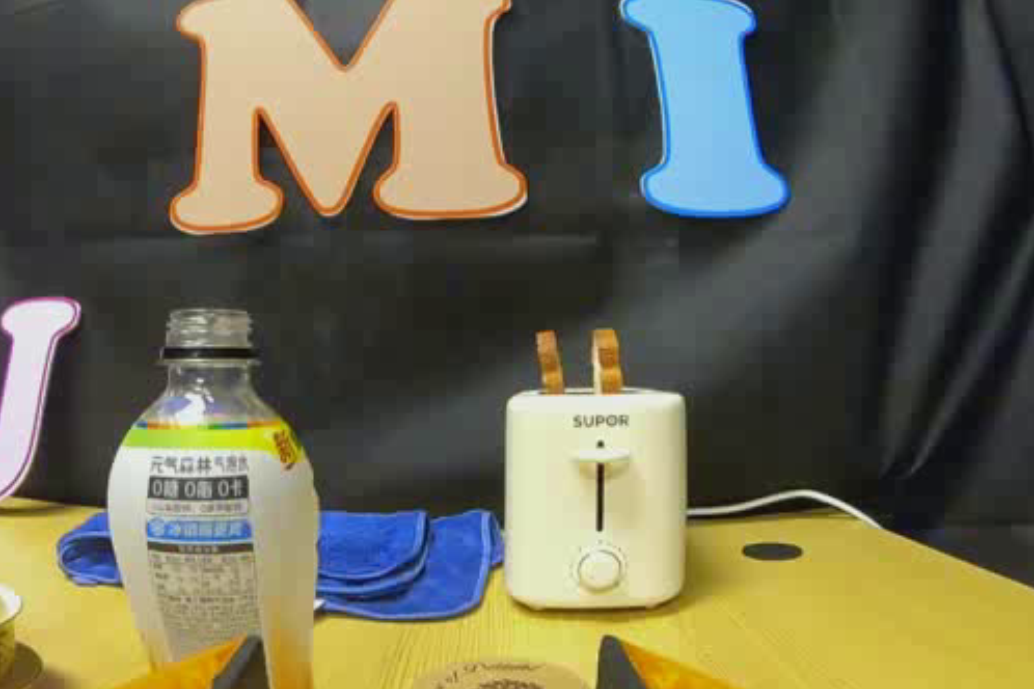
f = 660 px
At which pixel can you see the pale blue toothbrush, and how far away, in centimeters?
I don't see any pale blue toothbrush in this image.

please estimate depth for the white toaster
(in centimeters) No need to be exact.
43 cm

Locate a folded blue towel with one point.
<385, 555>

